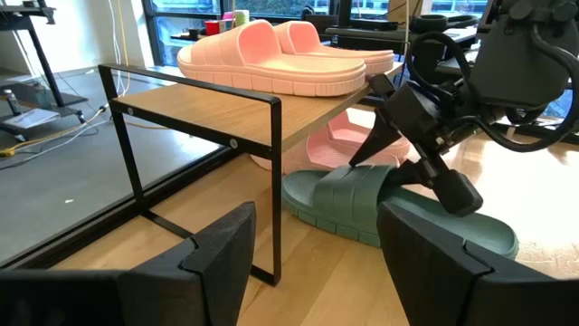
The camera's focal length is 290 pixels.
Input: please estimate depth for the pink slide at x=348, y=140
Output: 486 mm
Input: Give the horizontal offset in the image from the fingertips to the pink slide at x=348, y=140.
Output: right 82 mm
